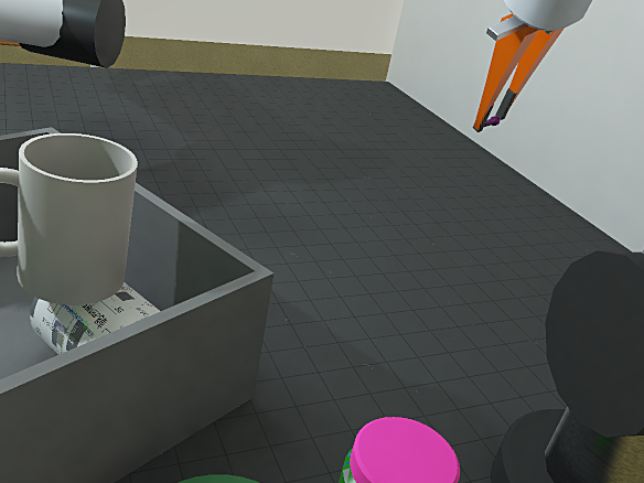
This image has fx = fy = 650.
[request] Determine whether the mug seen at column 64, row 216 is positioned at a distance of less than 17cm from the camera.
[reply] No.
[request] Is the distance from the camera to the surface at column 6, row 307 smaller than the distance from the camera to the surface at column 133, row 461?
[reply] No.
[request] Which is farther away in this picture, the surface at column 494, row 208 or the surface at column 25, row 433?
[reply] surface at column 494, row 208
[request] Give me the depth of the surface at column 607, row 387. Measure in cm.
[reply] 38.3
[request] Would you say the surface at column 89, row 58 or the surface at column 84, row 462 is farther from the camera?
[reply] surface at column 89, row 58
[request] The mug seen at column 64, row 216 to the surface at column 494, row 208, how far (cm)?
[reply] 66.0
